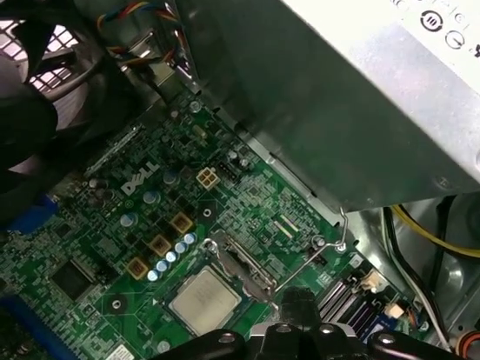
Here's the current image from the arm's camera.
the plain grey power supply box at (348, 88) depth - 10.1 centimeters
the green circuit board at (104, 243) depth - 20.9 centimeters
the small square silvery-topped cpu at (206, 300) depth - 20.3 centimeters
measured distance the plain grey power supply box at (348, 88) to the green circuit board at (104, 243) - 18.0 centimeters
